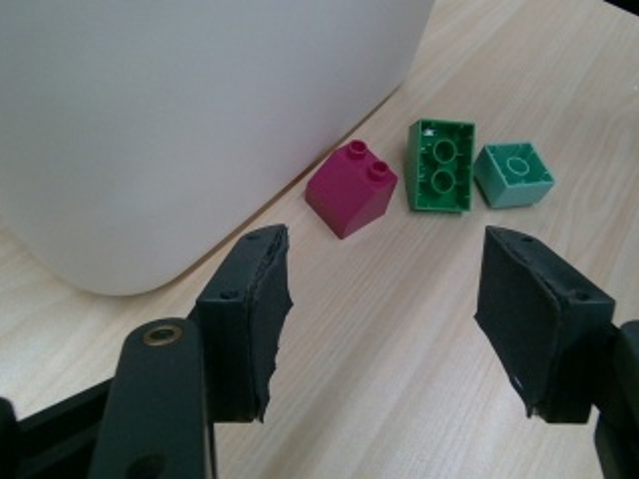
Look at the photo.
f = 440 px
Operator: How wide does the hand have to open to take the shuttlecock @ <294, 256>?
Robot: No shuttlecock in view, so I can't say.
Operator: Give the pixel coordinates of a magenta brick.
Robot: <352, 188>
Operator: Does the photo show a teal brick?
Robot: Yep
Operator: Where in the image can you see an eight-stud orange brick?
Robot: I can't find the eight-stud orange brick in this picture.
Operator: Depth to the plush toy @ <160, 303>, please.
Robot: I can't answer that: there isn't a plush toy in the photo.
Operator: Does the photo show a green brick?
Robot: Yep
